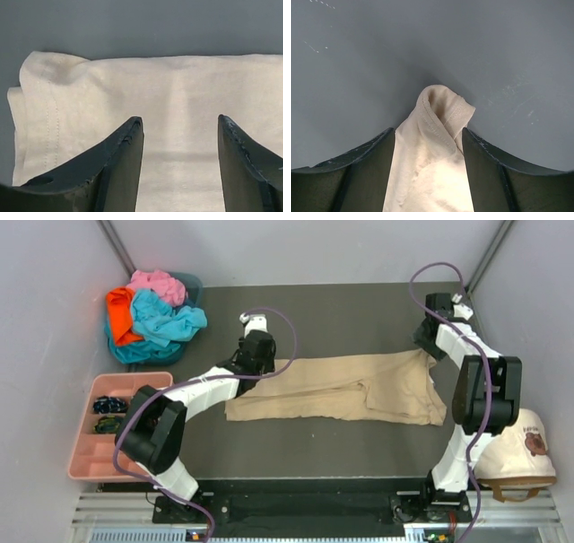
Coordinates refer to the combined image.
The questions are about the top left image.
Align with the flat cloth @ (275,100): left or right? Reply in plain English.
To center on the flat cloth @ (275,100), the arm must translate right.

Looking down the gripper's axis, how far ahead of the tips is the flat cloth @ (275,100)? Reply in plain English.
Along where the gripper points, the separation between its tips and the flat cloth @ (275,100) is 5.4 cm.

